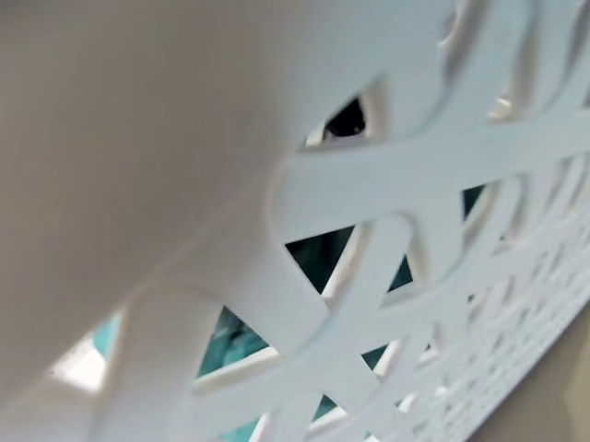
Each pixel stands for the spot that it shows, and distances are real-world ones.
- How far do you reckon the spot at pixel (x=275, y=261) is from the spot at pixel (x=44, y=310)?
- 4.1 cm
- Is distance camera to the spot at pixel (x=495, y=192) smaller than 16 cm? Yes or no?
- yes
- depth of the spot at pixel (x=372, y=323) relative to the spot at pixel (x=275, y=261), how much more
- 2.2 cm
